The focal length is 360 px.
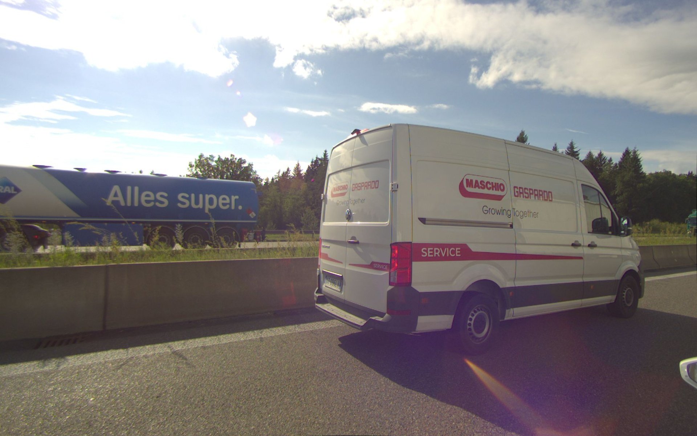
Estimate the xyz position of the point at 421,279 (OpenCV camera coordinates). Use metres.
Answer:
(0.72, 0.58, 3.66)

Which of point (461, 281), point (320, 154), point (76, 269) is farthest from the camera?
point (76, 269)

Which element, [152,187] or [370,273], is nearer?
[370,273]

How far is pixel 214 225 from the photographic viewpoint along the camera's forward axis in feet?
54.2

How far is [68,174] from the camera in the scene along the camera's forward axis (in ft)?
45.1

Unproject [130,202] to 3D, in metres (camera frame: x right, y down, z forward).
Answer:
(-9.01, -0.73, 14.60)

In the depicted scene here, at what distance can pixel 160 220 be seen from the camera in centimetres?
1546

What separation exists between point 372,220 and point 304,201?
0.68 metres

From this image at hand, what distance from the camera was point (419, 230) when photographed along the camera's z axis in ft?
12.1

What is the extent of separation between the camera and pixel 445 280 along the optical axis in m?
3.84

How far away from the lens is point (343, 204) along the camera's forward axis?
3321mm

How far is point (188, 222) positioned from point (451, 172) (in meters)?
14.5

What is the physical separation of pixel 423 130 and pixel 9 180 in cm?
1591

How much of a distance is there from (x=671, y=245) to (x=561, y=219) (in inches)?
578

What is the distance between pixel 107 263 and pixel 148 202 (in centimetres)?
1116

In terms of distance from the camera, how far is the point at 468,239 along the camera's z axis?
4.04m

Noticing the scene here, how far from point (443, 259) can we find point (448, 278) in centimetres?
20

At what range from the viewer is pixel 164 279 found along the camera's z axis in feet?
17.8

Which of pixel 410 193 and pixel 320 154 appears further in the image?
pixel 410 193

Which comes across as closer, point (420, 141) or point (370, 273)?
point (370, 273)

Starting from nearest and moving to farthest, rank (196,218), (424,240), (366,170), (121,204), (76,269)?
(366,170), (424,240), (76,269), (121,204), (196,218)

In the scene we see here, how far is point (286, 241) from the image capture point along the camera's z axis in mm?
3490

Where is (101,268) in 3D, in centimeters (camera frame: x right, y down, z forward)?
(-355, 65, 508)
